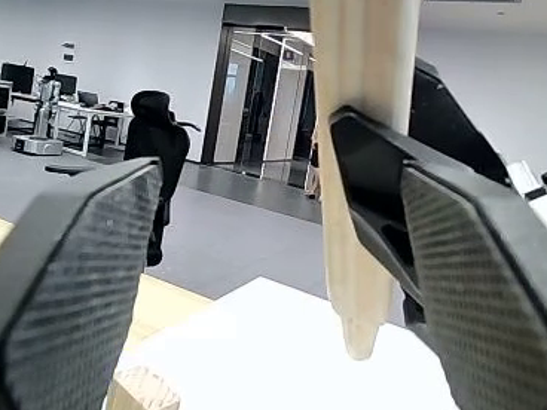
[INFO] the pale wooden bar at 366,15 minus pixel 531,355 depth: 1.6 inches
[INFO] pixel 384,271 minus pixel 338,155 depth: 1.2 inches
[INFO] pixel 339,284 minus pixel 344,118 depth: 1.8 inches
[INFO] pixel 338,155 → the pale wooden bar at 366,15 length: 1.3 inches
[INFO] pixel 534,275 camera depth: 2.3 inches
[INFO] pixel 491,186 distance from lens: 2.9 inches
[INFO] true distance pixel 534,275 to pixel 339,284: 3.8 inches
[INFO] Euclidean pixel 384,271–pixel 491,186: 2.8 inches
